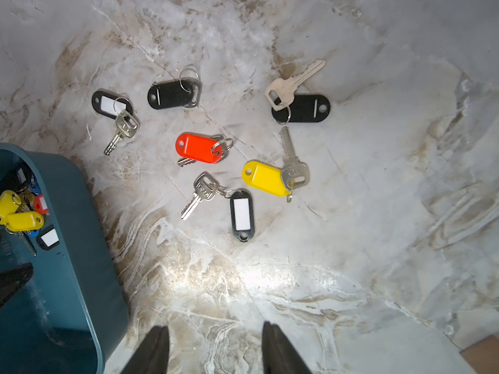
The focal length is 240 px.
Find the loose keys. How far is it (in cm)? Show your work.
Pixel: (201, 148)
Endpoints: (176, 149), (231, 146)
Span in the image = √((231 - 176)² + (149 - 146)²) = 55 px
True span ≈ 5.6 cm
Distance from the camera = focal length × true span / span in the image = 240 × 5.6 / 55 = 24.4 cm
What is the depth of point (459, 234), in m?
0.200
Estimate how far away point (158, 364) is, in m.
0.081
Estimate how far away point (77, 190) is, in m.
0.255
